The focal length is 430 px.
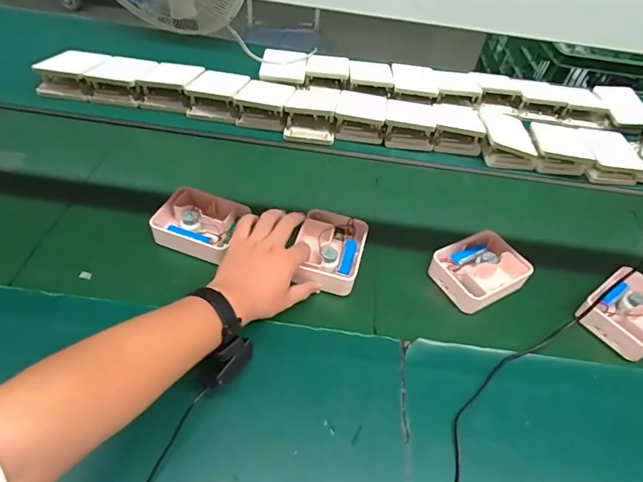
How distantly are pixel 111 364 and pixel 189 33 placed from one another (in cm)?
113.0

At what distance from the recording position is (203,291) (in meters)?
0.480

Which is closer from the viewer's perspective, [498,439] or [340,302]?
[498,439]

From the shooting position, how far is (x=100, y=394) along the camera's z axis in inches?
13.34

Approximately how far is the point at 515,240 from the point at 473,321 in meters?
0.229

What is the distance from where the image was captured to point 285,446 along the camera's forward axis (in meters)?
0.475

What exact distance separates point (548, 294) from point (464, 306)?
0.141m

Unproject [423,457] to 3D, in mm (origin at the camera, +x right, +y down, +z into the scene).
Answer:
(114, 241, 476)

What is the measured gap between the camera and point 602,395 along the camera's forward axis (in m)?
0.551

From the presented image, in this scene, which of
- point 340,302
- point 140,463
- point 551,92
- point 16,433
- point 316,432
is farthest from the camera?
point 551,92

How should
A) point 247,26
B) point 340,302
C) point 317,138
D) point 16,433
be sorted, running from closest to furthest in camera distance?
point 16,433
point 340,302
point 317,138
point 247,26

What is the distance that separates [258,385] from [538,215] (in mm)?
580

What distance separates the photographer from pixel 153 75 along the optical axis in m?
0.930

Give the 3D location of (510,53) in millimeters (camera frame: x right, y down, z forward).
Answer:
(660, -658, 1496)

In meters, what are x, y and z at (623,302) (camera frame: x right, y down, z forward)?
(0.452, 0.092, 0.640)

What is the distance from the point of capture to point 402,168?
2.691 feet

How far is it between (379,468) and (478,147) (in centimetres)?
65.9

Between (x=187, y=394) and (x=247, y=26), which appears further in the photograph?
(x=247, y=26)

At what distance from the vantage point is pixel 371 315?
2.012 ft

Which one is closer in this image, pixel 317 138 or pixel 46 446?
pixel 46 446

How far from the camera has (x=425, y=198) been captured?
820mm

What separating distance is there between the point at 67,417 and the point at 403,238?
1.674 feet

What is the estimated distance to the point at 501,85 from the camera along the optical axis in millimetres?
1023
